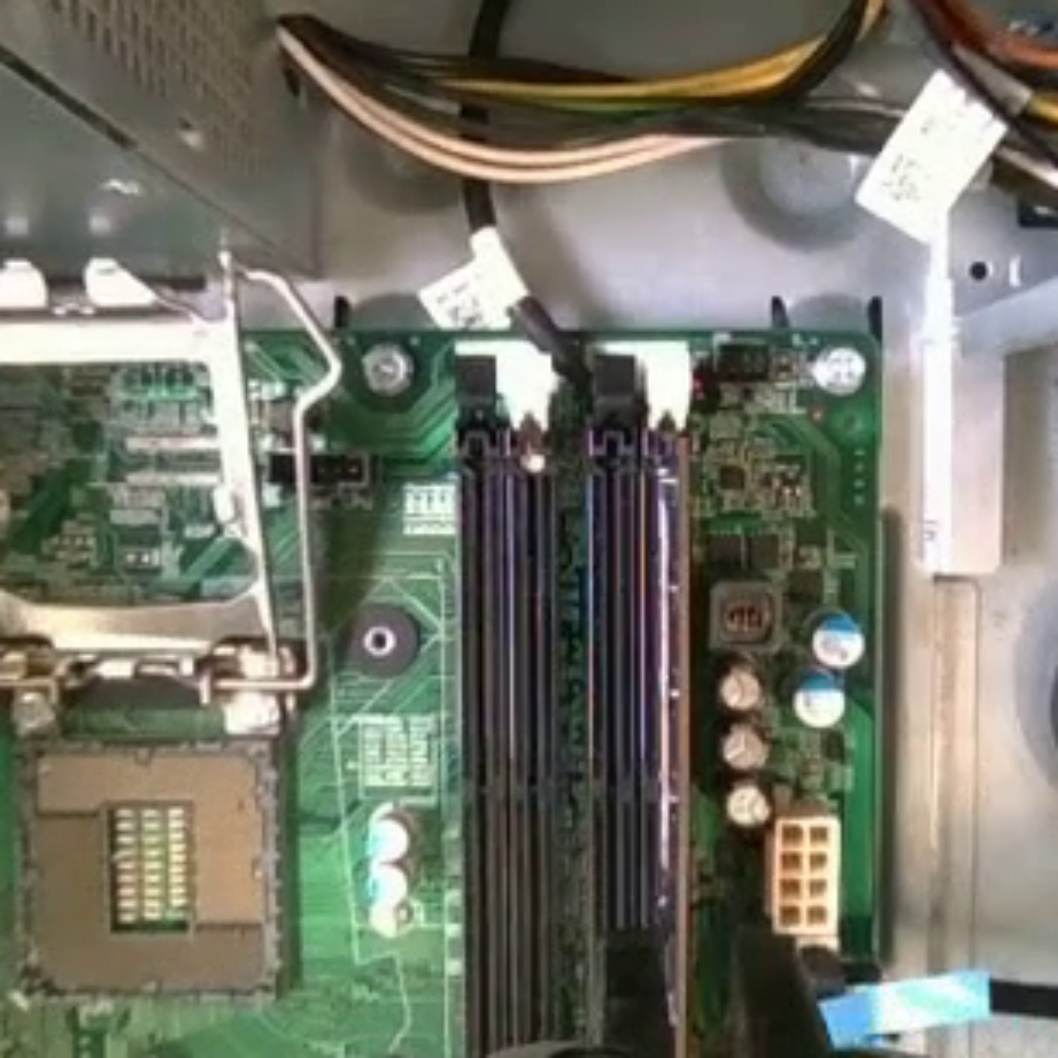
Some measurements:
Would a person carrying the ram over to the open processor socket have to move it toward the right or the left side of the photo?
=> left
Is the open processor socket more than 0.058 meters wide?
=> no
